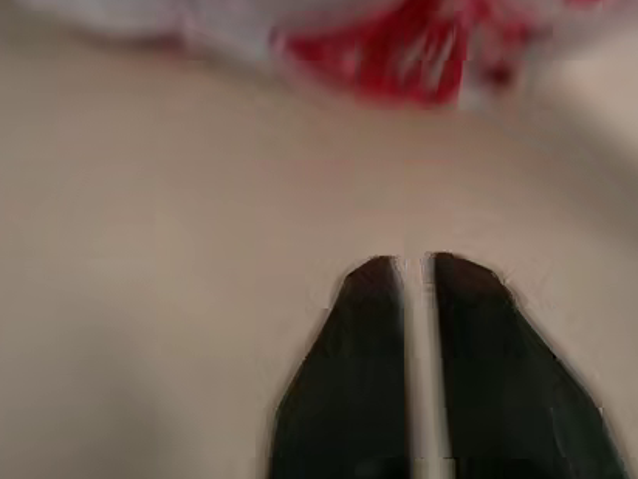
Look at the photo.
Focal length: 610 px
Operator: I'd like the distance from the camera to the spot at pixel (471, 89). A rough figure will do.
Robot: 0.26 meters
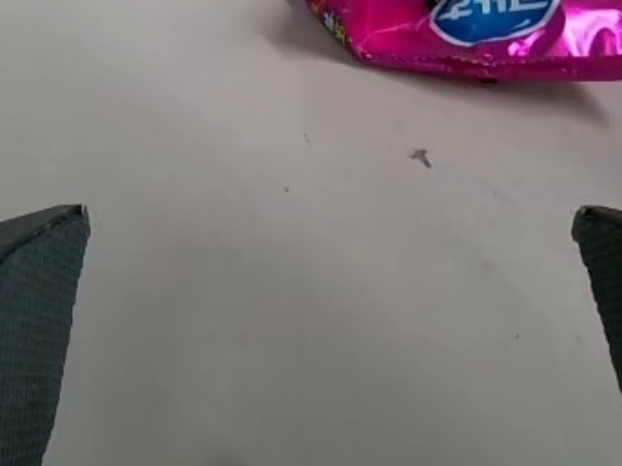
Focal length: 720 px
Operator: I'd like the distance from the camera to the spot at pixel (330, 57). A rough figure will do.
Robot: 0.24 meters
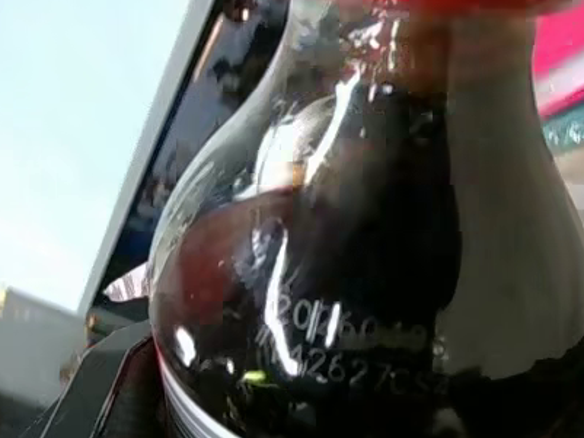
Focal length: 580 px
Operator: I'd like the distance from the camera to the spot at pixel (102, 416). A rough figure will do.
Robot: 0.07 meters
